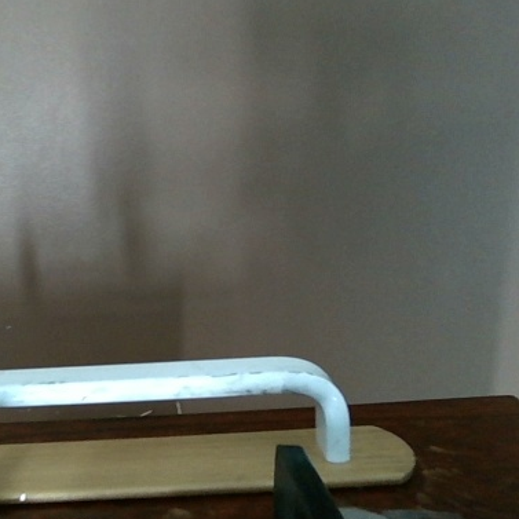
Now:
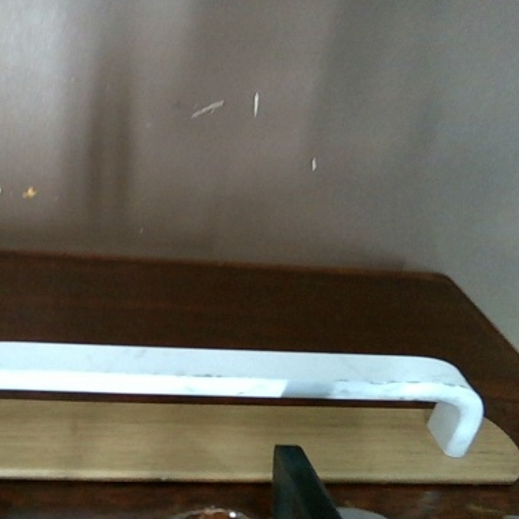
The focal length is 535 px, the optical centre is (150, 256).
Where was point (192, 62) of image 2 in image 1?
hidden
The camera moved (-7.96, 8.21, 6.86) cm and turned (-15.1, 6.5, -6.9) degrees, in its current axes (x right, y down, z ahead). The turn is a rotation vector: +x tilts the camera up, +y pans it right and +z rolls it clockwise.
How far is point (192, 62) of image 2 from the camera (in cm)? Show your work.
In image 1: hidden, so can't triangulate
Estimated depth ≈ 25.5 cm
